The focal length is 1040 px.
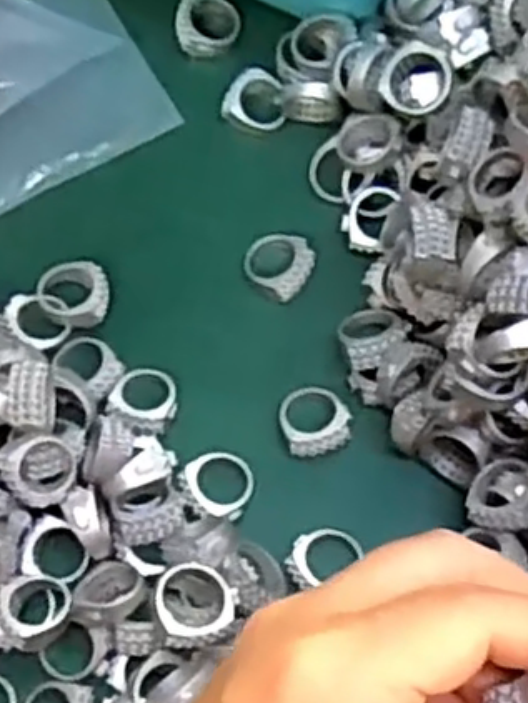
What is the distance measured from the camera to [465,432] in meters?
0.33

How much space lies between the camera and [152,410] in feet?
1.17

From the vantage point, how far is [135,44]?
415 millimetres

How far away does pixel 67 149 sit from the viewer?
15.84 inches

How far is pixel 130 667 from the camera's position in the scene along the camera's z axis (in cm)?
32.4

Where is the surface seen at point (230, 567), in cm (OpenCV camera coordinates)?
(-1.0, 6.8, 32.4)

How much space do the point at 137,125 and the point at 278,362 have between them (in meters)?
0.11

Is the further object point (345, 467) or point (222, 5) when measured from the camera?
point (222, 5)

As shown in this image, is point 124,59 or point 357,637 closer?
point 357,637

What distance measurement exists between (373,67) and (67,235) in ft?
0.42

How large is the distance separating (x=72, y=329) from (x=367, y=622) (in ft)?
0.62

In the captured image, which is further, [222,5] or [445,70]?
[222,5]

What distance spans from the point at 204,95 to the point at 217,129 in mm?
15

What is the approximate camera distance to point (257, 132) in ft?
1.31

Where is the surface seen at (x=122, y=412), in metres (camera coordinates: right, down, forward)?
(-0.048, 0.021, 0.355)

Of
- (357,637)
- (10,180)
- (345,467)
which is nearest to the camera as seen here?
(357,637)

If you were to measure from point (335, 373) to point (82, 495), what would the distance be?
0.10 metres

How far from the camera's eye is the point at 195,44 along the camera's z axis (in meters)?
0.41

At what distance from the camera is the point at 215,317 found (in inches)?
15.03

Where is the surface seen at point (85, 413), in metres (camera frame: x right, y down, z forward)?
(-0.060, 0.022, 0.356)

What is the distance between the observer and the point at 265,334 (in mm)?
376

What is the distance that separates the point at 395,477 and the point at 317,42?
0.545ft

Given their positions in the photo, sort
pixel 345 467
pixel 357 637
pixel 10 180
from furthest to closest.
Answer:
pixel 10 180
pixel 345 467
pixel 357 637
